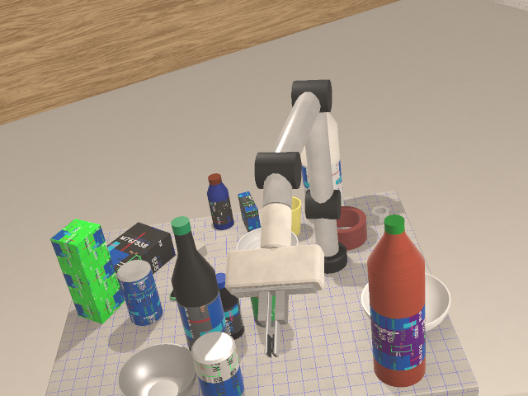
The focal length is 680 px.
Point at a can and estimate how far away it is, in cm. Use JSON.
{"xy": [217, 365], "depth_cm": 110.3}
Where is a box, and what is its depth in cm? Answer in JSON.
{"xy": [249, 211], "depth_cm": 152.3}
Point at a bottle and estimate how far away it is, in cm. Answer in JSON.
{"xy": [219, 203], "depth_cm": 156.4}
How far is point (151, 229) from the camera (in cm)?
153.0
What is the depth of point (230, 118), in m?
4.117
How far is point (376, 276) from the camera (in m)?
1.037
